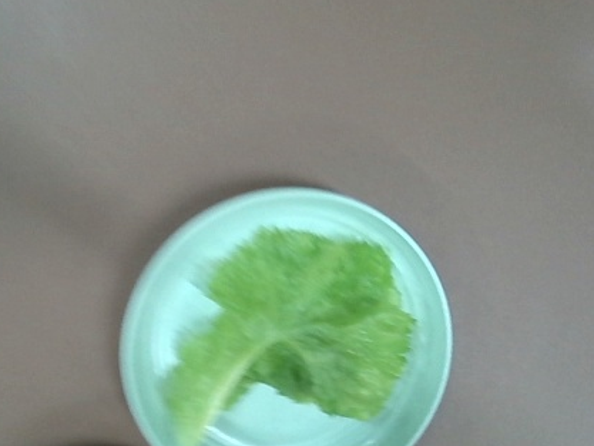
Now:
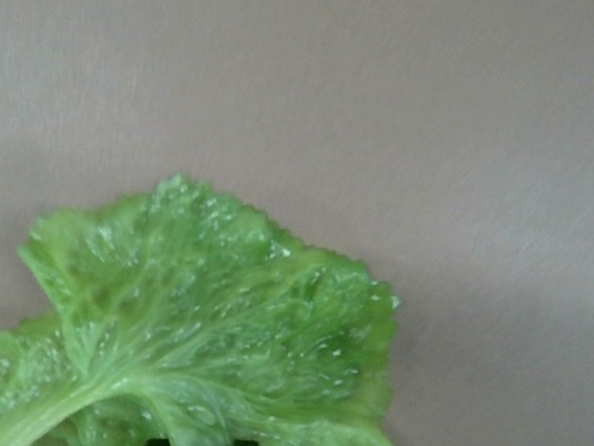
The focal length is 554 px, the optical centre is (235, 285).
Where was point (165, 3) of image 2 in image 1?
out of view
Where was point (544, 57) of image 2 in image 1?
out of view
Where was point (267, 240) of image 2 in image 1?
moved
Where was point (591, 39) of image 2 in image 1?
out of view
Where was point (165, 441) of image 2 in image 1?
moved
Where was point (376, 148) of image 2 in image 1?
out of view
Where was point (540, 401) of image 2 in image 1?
out of view
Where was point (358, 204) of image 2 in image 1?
out of view
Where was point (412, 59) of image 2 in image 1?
out of view
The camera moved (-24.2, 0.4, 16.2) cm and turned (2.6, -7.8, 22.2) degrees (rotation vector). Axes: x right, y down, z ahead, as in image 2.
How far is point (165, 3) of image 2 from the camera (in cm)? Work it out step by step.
In image 1: out of view, so can't triangulate
Depth ~ 16.4 cm
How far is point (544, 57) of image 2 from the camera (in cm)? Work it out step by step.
In image 1: out of view, so can't triangulate
Depth ~ 16.8 cm
